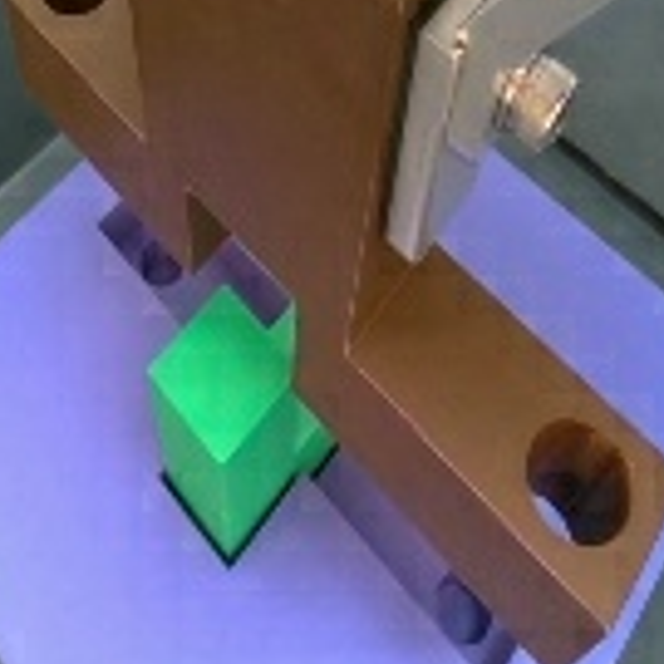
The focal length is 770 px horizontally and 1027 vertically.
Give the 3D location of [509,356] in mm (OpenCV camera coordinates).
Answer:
(35, 3, 161)

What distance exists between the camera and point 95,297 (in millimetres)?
276

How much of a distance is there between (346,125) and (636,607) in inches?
7.28

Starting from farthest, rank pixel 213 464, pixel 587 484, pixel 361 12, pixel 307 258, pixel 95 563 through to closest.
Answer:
pixel 95 563
pixel 213 464
pixel 587 484
pixel 307 258
pixel 361 12

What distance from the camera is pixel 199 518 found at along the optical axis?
0.249m

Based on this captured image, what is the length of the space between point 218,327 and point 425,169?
4.34 inches

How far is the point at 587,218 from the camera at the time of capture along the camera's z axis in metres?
0.380

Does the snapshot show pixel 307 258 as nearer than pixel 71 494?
Yes

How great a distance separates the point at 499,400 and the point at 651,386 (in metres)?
0.150

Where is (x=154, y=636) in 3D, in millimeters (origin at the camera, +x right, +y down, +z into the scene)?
(-54, 69, 234)

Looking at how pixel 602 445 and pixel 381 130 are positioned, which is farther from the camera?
pixel 602 445

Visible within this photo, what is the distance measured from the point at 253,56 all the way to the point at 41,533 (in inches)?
6.44

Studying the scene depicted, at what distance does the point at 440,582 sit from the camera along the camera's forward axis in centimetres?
27.0

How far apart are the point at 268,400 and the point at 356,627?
6.7 centimetres

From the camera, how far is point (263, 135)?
135 millimetres

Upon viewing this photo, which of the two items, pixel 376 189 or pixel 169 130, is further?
pixel 169 130

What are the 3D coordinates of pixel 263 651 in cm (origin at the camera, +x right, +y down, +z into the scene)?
(-2.1, 7.1, 23.6)

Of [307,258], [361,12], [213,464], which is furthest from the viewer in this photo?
[213,464]

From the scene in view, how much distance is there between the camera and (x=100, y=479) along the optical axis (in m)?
0.250

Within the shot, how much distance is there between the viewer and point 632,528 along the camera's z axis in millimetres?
149

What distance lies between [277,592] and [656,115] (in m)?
0.249

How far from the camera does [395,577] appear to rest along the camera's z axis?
26.8cm

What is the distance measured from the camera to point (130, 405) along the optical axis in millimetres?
262
